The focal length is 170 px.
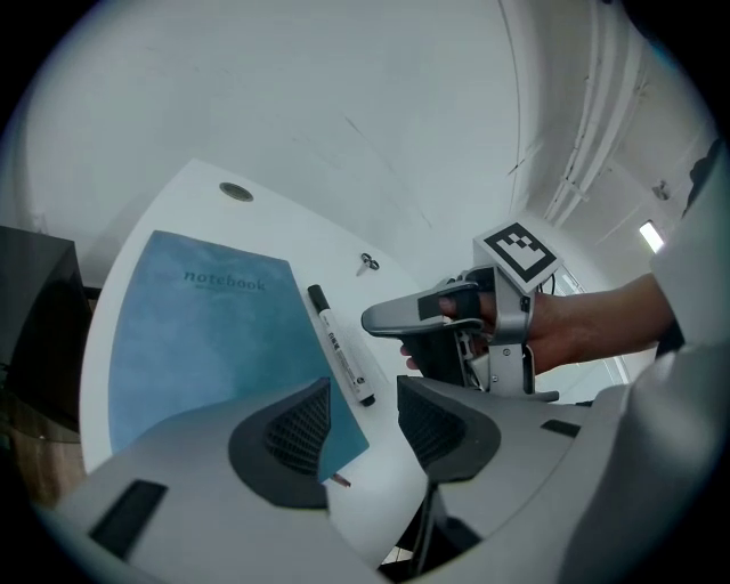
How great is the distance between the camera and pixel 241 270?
0.141 m

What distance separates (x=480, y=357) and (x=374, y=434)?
0.375ft

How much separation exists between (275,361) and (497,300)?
0.535ft

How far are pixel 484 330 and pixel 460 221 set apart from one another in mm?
1576

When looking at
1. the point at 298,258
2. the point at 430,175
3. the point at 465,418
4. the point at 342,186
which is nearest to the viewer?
the point at 465,418

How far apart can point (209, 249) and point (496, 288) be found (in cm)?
24.3

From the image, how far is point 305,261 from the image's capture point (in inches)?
10.10

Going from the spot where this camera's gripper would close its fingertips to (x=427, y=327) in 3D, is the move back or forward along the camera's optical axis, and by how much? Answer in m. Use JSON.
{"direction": "forward", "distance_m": 0.020}

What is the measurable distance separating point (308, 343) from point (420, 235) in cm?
125.8

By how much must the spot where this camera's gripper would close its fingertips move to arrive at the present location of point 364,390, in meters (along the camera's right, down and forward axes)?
(-0.008, 0.045, 0.049)

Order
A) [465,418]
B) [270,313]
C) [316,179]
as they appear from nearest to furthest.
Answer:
[465,418], [270,313], [316,179]

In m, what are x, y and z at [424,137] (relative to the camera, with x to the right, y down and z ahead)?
(0.279, -0.722, 0.615)

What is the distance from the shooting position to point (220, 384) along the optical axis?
2.93 inches

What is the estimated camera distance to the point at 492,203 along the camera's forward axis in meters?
1.373

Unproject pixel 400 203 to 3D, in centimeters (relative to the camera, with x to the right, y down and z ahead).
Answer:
(20.2, -49.7, 88.5)

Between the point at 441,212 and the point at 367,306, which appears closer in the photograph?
the point at 367,306

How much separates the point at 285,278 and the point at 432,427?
0.596 feet

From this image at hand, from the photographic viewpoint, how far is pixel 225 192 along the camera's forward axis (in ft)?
0.720

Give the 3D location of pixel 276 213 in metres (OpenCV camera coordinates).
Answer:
(-0.173, -0.155, 0.300)

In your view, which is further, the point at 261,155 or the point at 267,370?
the point at 261,155

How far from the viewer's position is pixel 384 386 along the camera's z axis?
0.188 metres

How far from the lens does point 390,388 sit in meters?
0.191

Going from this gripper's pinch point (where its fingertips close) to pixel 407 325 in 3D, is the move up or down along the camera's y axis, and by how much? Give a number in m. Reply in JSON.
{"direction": "up", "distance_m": 0.027}

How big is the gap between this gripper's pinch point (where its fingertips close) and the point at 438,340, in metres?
0.073

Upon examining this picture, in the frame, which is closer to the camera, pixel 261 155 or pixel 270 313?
pixel 270 313

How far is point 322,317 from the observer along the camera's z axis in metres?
0.187

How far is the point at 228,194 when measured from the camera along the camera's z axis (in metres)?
0.223
